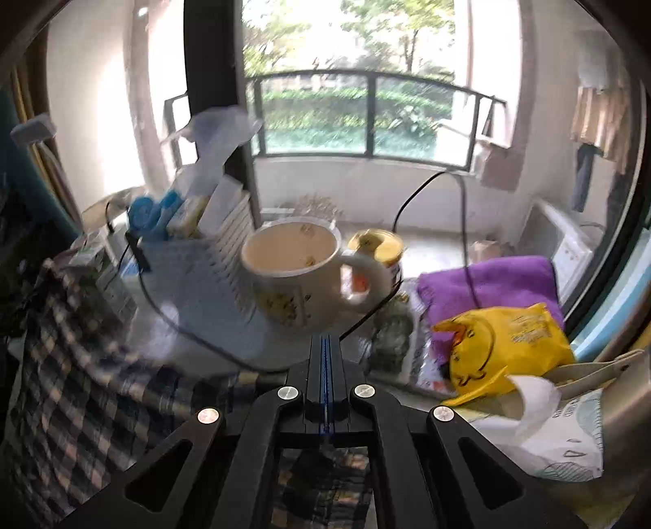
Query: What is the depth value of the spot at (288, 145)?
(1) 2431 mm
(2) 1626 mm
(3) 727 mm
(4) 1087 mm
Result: 2
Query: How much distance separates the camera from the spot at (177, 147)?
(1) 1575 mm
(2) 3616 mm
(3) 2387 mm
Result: 1
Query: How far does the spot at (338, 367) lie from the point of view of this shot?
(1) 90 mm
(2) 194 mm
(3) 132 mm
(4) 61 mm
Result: 1
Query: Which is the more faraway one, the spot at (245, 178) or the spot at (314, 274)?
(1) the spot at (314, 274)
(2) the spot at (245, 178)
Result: 2
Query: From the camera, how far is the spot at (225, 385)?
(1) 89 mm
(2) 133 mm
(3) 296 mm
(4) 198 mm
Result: 4
